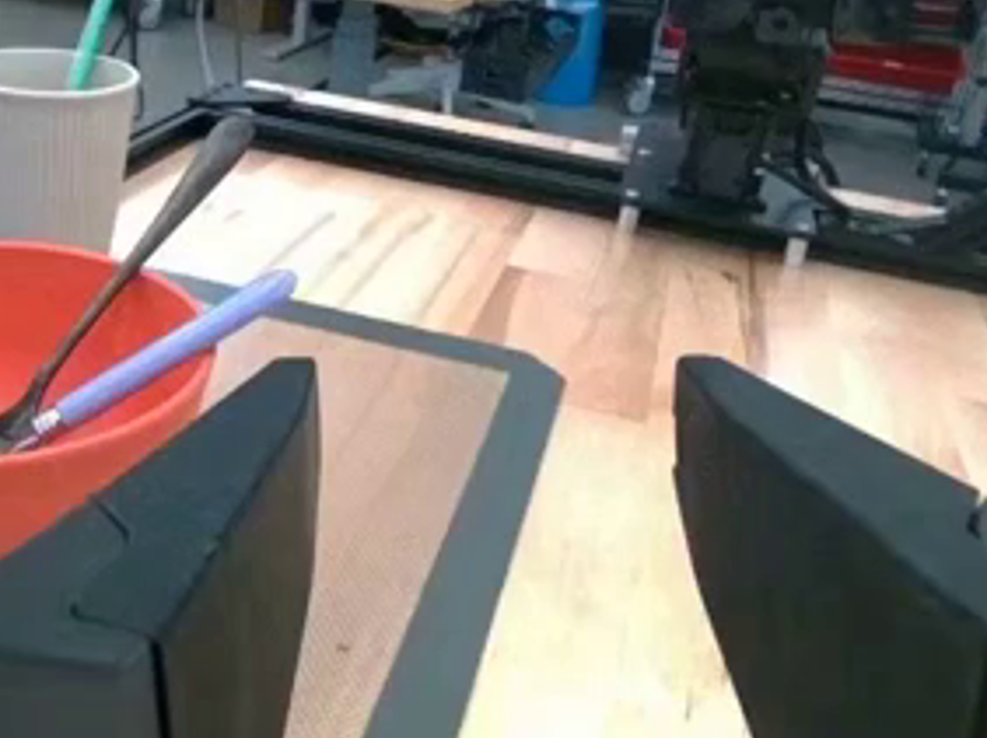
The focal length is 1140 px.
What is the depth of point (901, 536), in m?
0.069
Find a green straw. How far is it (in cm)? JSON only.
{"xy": [85, 71], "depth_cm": 54.0}
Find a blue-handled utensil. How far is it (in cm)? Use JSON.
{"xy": [264, 295], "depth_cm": 36.9}
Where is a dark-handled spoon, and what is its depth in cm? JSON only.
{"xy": [225, 145], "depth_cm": 43.8}
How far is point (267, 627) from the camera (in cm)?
8.1
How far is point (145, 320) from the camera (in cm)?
40.7
